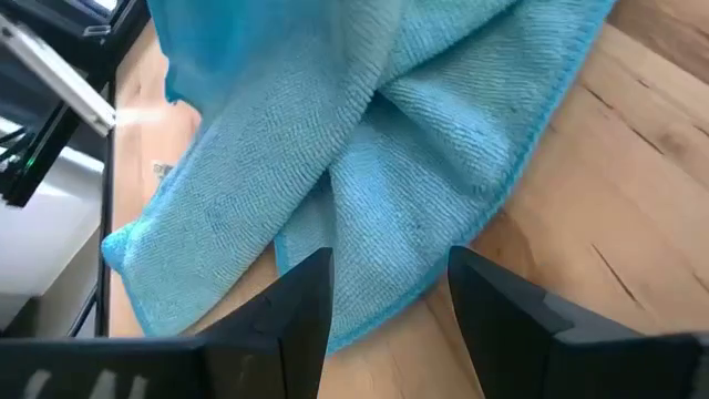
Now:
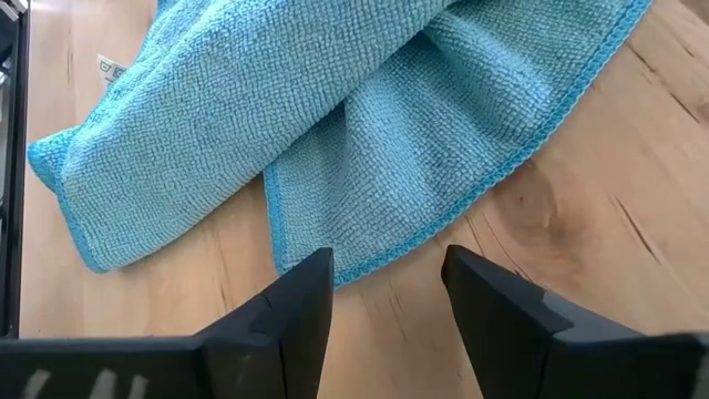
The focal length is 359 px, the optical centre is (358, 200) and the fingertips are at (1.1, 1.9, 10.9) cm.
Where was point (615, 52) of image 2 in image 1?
[564, 95]
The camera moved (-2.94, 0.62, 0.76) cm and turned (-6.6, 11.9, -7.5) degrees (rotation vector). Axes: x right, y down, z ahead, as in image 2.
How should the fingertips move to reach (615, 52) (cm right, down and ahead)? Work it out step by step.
Same point in image 1: (564, 95)
Lens distortion: small
Corrected for the turn = (564, 95) rotated by (6.6, -11.9, 7.5) degrees = (493, 83)
Disparity in x = 493 - 615 = -122 px
Pixels from centre = 493 - 358 = 135 px
Depth = (focal length · move right - pixels from centre · move ahead) / disparity = (359 · (-2.94) - 135 · 0.76) / (-122) = (-1055.46 - 102.6) / (-122) = -1158.06 / (-122) = 9.5 cm
Right of the camera = (x - centre x) · depth / focal length = (615 - 358) · 9.5 / 359 = 6.8 cm
Down from the camera = (y - centre y) · depth / focal length = (52 - 200) · 9.5 / 359 = -3.9 cm
Offset = (right, down, depth) - fingertips = (6.8, -3.9, 9.5) - (1.1, 1.9, 10.9) = (5.7, -5.8, -1.4) cm
Is that point where the fingertips would close? no
